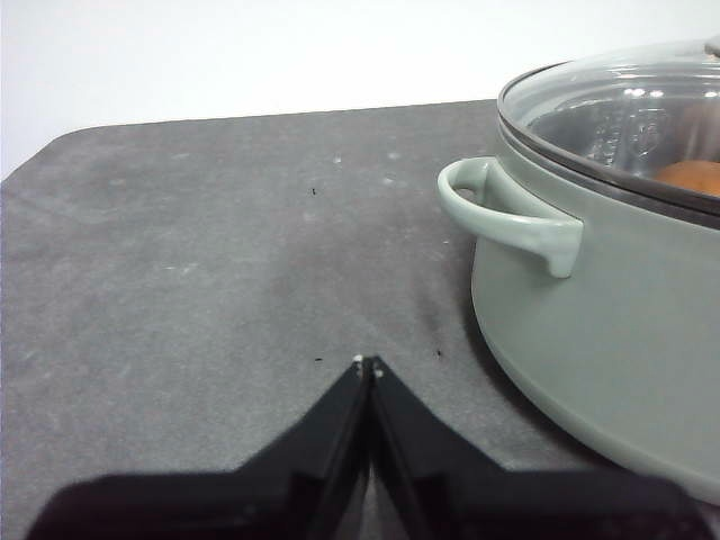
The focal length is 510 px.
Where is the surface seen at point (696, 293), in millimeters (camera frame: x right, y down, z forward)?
(107, 7, 168)

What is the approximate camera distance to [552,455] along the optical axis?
24.7 cm

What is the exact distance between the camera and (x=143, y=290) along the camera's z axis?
378mm

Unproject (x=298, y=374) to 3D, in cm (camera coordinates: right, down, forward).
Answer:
(-4.1, 6.1, 30.1)

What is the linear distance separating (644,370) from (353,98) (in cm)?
63.1

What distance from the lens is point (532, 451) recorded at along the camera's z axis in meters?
0.25

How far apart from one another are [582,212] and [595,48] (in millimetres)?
673

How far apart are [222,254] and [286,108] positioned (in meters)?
0.39

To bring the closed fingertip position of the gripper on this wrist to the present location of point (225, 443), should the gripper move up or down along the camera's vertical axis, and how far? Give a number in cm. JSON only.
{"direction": "down", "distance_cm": 6.2}

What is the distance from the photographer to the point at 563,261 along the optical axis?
198 millimetres

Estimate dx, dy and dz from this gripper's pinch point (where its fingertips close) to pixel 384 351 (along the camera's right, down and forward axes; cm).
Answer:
(1.0, 2.3, 18.0)

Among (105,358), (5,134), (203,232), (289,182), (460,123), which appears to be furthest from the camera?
(5,134)

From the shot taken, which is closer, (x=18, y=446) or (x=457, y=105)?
(x=18, y=446)

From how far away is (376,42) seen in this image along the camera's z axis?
70.3 centimetres

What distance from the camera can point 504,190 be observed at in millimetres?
226

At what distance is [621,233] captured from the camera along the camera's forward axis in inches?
7.05

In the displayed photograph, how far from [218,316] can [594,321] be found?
0.24 meters

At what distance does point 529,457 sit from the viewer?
0.25 m

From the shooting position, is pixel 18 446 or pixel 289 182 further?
pixel 289 182

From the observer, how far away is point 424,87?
29.22 inches

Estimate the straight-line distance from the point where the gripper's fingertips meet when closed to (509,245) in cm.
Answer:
9.3

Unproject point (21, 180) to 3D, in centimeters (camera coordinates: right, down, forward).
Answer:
(-38.4, -10.0, 56.7)

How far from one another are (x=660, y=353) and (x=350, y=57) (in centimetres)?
63.2

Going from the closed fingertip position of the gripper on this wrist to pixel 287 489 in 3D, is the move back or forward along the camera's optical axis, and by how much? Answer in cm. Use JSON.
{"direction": "back", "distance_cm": 7.8}

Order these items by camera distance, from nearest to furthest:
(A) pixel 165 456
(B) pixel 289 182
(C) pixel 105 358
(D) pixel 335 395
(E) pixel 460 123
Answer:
(D) pixel 335 395 < (A) pixel 165 456 < (C) pixel 105 358 < (B) pixel 289 182 < (E) pixel 460 123

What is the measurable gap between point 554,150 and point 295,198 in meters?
0.33

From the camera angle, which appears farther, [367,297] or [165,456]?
[367,297]
